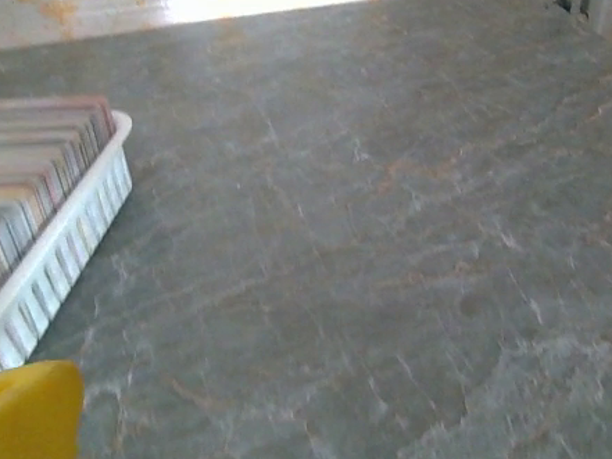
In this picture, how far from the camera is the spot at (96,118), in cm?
27.3

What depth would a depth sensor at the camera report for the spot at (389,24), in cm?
45.5

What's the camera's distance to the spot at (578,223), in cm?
25.8

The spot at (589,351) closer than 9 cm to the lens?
no

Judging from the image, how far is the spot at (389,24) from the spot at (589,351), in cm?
33.8

